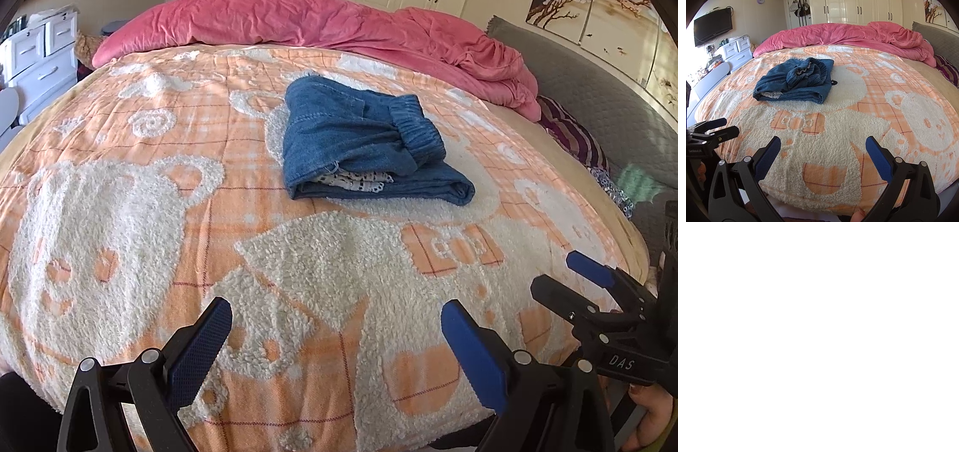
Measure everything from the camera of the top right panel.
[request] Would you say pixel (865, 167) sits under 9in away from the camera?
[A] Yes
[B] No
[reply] [A]
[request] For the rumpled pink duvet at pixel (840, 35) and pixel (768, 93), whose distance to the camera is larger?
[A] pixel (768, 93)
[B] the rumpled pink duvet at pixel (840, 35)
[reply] [B]
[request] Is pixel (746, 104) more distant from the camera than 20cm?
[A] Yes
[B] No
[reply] [A]
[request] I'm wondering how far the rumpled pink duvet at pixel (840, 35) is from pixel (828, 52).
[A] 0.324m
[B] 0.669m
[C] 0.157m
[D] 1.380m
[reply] [A]
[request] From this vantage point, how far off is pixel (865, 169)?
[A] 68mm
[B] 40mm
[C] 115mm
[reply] [C]
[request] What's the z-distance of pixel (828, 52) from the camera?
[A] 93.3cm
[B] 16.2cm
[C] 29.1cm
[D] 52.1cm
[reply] [D]
